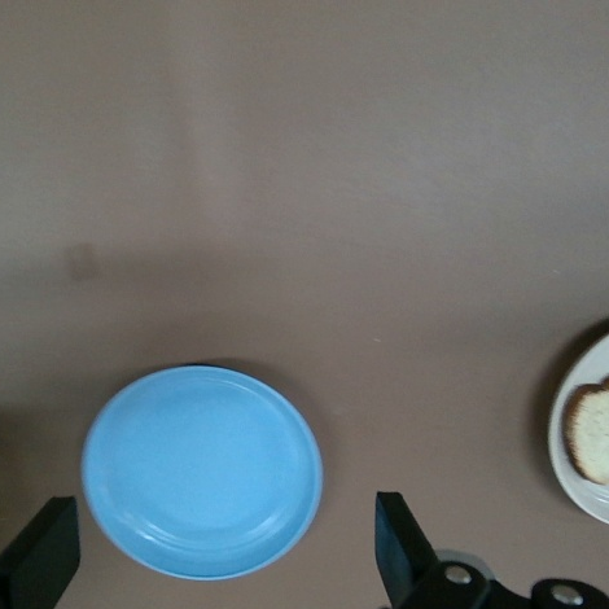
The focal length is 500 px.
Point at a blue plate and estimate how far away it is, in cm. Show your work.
Location: (201, 463)
Edges: (83, 458), (321, 487)
Span in pixels = sqrt((321 - 83)^2 + (487 - 458)^2) = 240 px
Real span ≈ 20.1 cm
Depth = focal length * real span / span in pixels = 500 * 20.1 / 240 = 41.9 cm
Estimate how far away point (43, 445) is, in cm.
43.9
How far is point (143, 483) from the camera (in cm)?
44.0
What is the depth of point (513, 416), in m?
0.435
